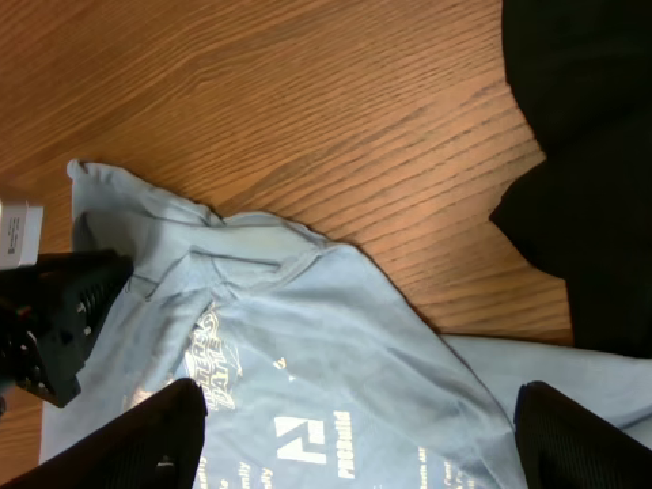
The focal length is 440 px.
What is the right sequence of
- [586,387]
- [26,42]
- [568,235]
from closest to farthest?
[568,235]
[586,387]
[26,42]

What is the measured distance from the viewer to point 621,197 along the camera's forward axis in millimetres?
229

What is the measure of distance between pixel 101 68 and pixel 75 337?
223 mm

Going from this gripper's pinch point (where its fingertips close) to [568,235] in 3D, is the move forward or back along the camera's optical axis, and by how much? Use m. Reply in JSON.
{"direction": "forward", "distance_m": 0.154}

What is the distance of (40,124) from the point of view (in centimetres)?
40.0

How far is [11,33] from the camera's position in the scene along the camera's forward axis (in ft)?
1.301

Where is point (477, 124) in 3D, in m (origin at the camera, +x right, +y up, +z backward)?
(0.100, 0.079, -0.283)

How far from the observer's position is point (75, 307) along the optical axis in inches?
11.20

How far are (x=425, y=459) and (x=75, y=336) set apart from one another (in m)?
0.254

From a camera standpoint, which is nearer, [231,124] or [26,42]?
[231,124]

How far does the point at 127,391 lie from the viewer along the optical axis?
405 mm

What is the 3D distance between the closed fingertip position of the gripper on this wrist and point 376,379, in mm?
245

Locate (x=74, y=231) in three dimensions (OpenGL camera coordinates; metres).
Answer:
(-0.202, 0.010, -0.369)

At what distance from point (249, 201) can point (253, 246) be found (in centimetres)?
3.6

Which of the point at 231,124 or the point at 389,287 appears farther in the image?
the point at 231,124

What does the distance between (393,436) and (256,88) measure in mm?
280

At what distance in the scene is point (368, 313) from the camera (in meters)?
0.323

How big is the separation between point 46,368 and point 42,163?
222 millimetres

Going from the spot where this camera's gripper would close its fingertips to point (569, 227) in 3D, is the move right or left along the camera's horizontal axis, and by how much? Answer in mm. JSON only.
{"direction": "right", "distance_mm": 136}

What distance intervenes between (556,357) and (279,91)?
26.8 centimetres

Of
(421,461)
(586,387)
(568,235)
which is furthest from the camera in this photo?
(421,461)

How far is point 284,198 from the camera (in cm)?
33.5

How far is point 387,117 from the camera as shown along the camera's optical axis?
30.2cm

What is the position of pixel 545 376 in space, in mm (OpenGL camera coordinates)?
(148, -90, -287)

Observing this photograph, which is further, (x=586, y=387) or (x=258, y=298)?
(x=258, y=298)

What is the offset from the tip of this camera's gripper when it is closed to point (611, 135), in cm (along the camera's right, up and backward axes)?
(14.7, 9.3, -13.0)

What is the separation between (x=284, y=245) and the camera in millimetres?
330
